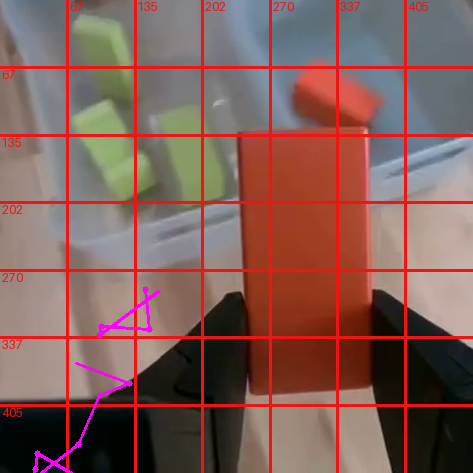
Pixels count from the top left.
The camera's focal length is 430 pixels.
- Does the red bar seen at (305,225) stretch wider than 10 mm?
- yes
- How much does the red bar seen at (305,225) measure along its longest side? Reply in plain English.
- Based on the photo, the length of the red bar seen at (305,225) is estimated at 59 mm.
